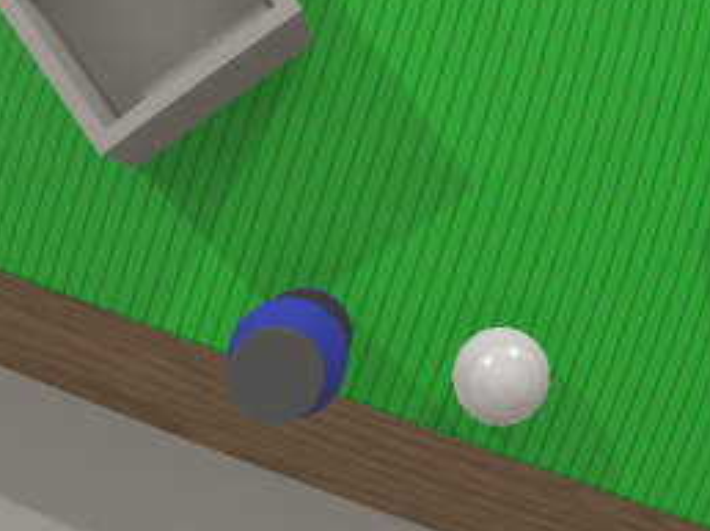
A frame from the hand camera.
- What's the distance to the ball near (502, 375) from the camera position?
- The ball near (502, 375) lies at roughly 353 millimeters from the camera.
- Taking depth into account, what's the distance between the bottle near (287, 359) and the ball near (502, 375)?
- The 3D distance between the bottle near (287, 359) and the ball near (502, 375) comes to 122 millimeters.
- distance from the spot at pixel (422, 337) to the spot at pixel (312, 1)?
- The spot at pixel (422, 337) and the spot at pixel (312, 1) sit about 164 millimeters from each other.
- How far does the camera sit from the bottle near (287, 359)?
- The estimated depth of the bottle near (287, 359) from the camera is 264 millimeters.
- Give me the depth of the spot at pixel (45, 138).
- In camera coordinates, the spot at pixel (45, 138) has a depth of 396 millimeters.
- How far is the spot at pixel (650, 273) located from the spot at pixel (78, 15)?
- The vector from the spot at pixel (650, 273) to the spot at pixel (78, 15) has a length of 299 millimeters.
